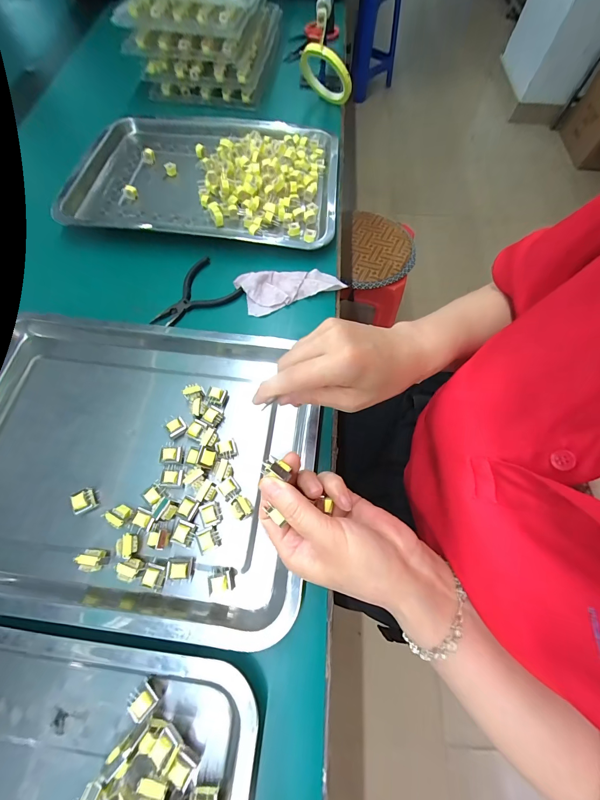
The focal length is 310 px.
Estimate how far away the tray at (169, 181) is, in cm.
47.1
